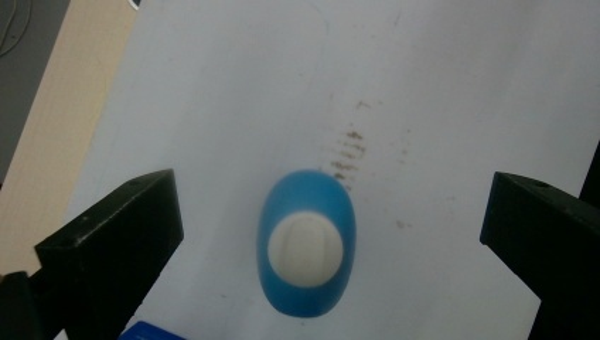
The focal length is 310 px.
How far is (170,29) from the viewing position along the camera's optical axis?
0.326 m

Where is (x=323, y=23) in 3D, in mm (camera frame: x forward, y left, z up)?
(322, -24, 155)

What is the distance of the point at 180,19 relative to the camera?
32.6 cm

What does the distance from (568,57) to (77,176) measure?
54.2 centimetres

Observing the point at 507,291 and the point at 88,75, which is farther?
the point at 88,75

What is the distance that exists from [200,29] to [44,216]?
0.881 ft

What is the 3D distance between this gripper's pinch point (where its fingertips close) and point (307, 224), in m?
0.030

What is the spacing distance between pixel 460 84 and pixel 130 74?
1.140 feet

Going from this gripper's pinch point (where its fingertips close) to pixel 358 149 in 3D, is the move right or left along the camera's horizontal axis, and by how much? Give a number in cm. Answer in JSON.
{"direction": "right", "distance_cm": 5.1}

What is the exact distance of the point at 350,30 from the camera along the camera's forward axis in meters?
0.321

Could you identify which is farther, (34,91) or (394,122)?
(34,91)

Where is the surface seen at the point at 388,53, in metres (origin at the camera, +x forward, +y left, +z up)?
(0.320, -0.092, 0.122)

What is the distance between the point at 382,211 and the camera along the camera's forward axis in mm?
316

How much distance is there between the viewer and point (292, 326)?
0.316m

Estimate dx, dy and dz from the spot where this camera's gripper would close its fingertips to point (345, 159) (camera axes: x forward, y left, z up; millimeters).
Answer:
(207, -37, 13)

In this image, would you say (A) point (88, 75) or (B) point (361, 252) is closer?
(B) point (361, 252)

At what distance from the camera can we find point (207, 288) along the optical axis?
32.0 centimetres

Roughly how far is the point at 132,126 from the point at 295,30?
201 mm

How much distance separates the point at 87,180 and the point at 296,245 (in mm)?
299

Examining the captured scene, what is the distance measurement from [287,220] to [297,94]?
0.213 m

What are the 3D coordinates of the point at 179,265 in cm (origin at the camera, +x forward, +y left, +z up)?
(32.1, 12.7, -10.0)

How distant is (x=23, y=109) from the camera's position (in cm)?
35.4

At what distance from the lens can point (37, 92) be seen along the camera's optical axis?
350mm

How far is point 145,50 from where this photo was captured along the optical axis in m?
0.326

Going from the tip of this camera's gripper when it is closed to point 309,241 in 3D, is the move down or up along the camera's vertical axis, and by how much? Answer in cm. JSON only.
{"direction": "down", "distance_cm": 2.8}
